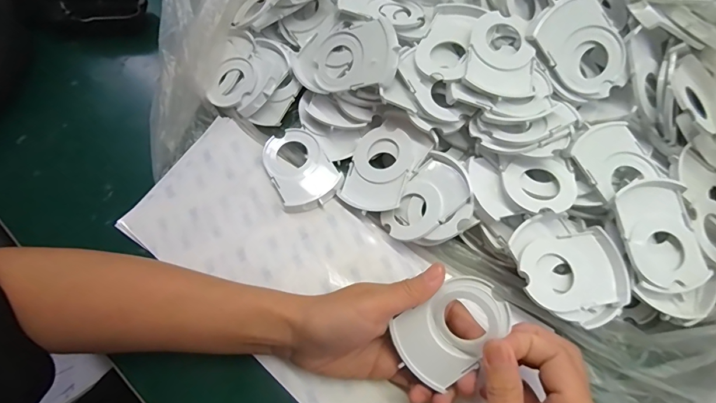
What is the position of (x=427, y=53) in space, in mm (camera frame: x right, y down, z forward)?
(59, -126, 329)

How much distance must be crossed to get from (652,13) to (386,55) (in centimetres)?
20.8

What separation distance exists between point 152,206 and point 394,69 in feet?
0.801

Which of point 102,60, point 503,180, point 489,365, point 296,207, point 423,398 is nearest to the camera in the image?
point 489,365

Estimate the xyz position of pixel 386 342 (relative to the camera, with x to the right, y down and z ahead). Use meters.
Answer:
(0.021, 0.102, 0.278)

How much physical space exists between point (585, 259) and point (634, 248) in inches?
1.29

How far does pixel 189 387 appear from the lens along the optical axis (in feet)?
0.938

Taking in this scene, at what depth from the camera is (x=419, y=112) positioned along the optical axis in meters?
0.325

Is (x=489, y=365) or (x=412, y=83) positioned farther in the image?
(x=412, y=83)

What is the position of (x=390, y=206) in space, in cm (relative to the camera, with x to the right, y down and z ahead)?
(2.8, 0.4, 32.8)

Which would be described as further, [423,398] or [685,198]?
[685,198]

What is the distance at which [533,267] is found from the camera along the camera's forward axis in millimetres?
285

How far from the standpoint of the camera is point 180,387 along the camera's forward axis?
0.285m

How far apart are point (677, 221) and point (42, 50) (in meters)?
0.623

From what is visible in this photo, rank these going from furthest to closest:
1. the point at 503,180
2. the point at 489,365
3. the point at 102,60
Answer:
1. the point at 102,60
2. the point at 503,180
3. the point at 489,365

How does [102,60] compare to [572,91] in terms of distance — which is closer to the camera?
[572,91]

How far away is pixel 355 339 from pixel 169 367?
14.9 centimetres

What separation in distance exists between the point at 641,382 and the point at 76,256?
1.384 feet

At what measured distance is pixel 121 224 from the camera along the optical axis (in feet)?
1.100

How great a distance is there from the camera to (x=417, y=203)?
0.326 meters

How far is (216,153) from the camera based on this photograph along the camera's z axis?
0.363 metres

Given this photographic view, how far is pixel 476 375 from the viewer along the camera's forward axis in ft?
0.819

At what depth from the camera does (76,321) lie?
25.3 cm
